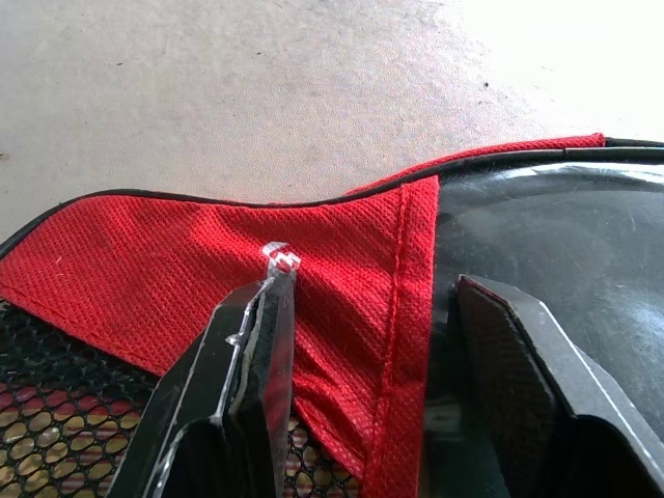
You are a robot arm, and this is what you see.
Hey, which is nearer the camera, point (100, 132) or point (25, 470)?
Point (25, 470)
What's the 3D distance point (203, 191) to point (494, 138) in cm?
9.3 cm
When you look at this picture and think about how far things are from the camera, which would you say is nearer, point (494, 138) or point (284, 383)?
Point (284, 383)
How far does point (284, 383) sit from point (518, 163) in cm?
9.0 cm
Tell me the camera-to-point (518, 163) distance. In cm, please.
11.8 cm
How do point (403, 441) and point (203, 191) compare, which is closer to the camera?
Point (403, 441)
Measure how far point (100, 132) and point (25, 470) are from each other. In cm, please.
10.5 cm
